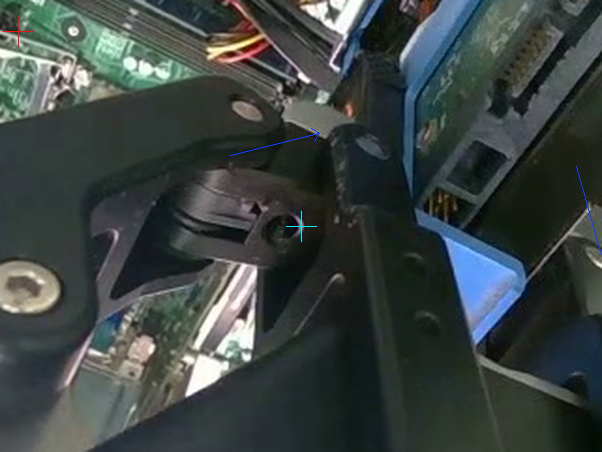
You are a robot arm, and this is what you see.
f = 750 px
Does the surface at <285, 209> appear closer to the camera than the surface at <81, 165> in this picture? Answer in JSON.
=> {"result": false}
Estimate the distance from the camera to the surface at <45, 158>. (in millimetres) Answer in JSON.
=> {"result_mm": 84}
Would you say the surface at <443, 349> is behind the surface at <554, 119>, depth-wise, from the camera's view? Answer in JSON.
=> {"result": false}
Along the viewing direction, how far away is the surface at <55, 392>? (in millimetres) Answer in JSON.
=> {"result_mm": 70}
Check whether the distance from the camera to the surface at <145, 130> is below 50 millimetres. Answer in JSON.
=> {"result": false}
